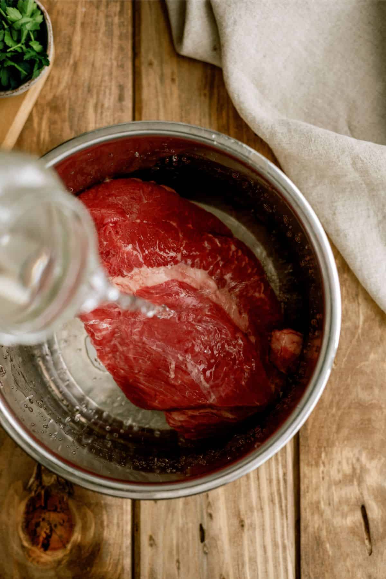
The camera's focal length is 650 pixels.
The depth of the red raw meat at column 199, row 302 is 45.4 cm.
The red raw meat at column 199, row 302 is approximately 12.7 cm in width.
